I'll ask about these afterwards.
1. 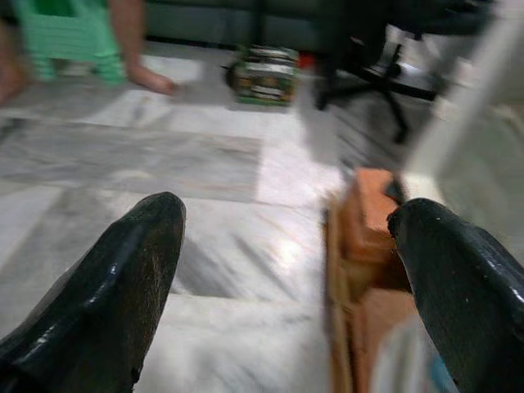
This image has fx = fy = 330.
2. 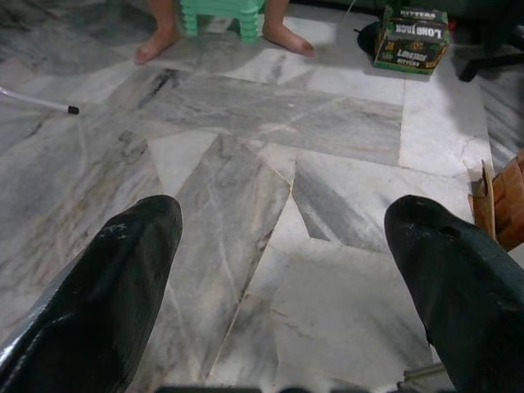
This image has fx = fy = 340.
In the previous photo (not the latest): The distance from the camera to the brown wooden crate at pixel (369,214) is 0.753 m.
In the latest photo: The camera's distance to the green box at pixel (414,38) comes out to 1.126 m.
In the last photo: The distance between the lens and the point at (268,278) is 0.794 m.
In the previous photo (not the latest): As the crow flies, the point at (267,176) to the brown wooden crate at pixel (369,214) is 0.385 m.
